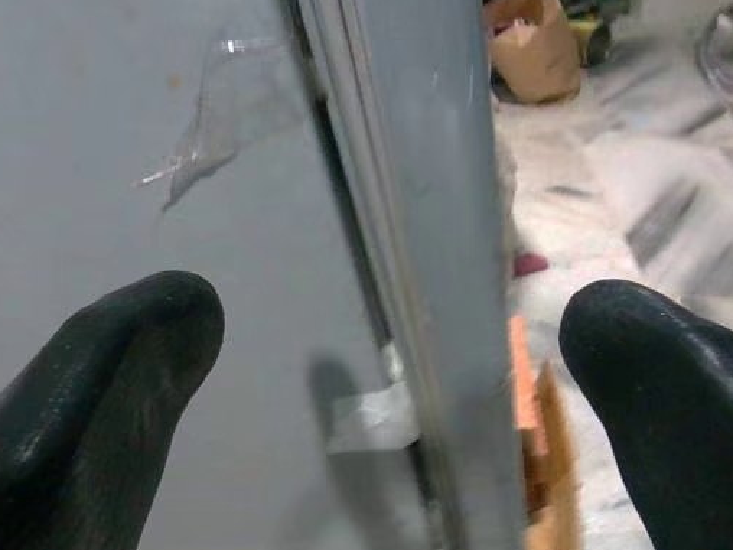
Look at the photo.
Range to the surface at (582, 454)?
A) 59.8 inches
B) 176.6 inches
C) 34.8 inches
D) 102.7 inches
C
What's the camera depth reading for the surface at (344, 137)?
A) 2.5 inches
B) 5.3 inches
B
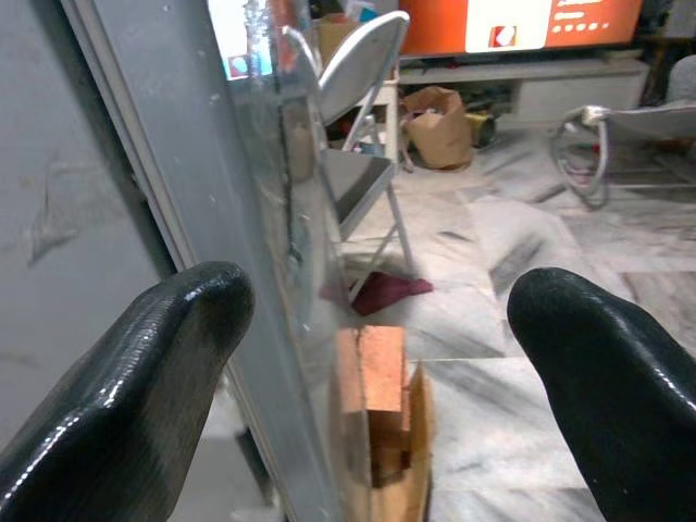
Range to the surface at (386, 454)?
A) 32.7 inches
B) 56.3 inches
A
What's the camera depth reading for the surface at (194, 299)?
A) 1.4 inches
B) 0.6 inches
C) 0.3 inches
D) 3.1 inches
D
